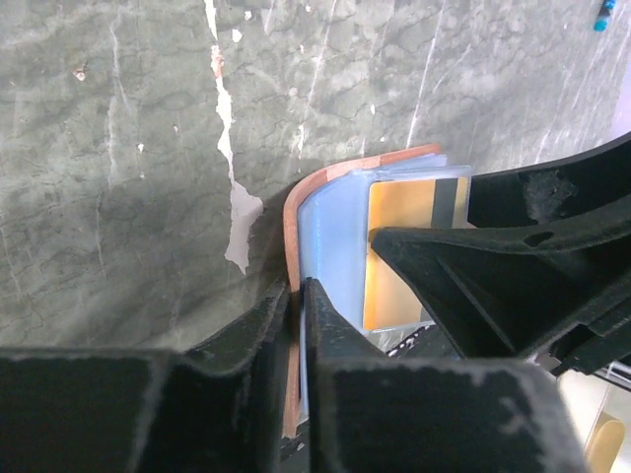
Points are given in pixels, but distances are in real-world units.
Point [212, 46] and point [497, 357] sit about 161 mm from each other.
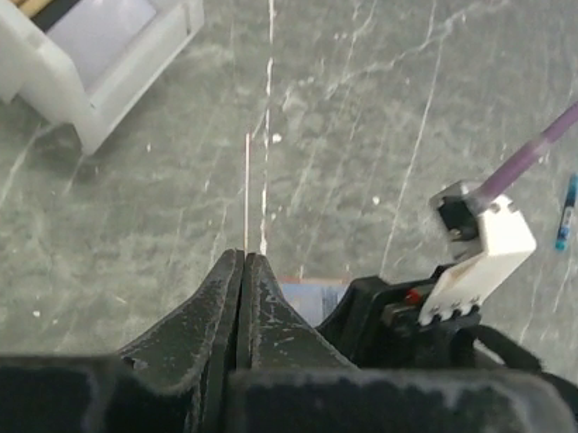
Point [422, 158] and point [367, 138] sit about 74 mm from each other.
